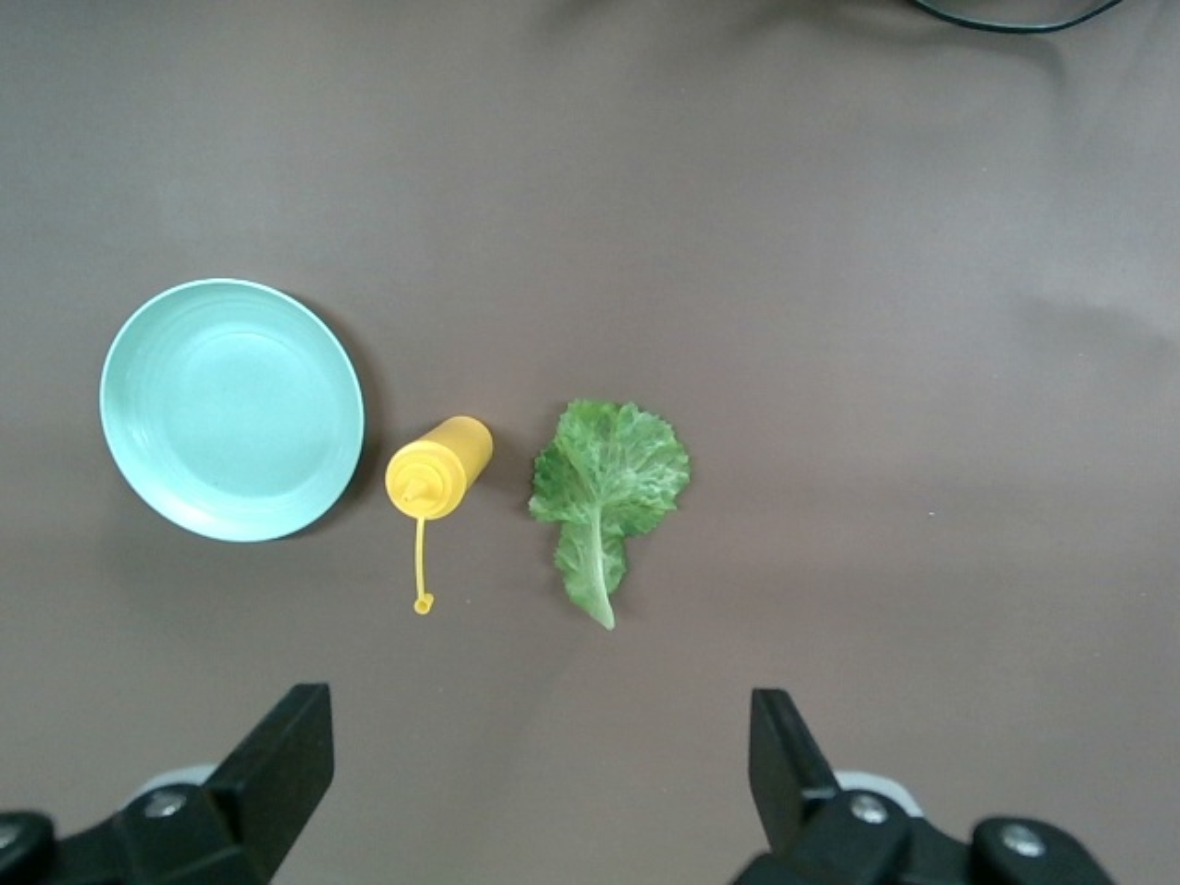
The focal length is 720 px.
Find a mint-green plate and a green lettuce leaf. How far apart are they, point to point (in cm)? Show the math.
Mint-green plate: at (231, 406), depth ≈ 55.4 cm
Green lettuce leaf: at (613, 471), depth ≈ 54.5 cm
Offset in the image plane ≈ 30.2 cm
Depth offset = 55.4 - 54.5 = 0.9 cm
Total distance = √(offset in the image plane² + depth offset²) = √(30.2² + 0.9²) = 30.2 cm
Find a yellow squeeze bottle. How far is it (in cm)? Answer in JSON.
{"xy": [432, 471], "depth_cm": 41.4}
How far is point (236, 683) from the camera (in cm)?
59.9
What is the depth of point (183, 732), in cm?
60.8
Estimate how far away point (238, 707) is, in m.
0.603
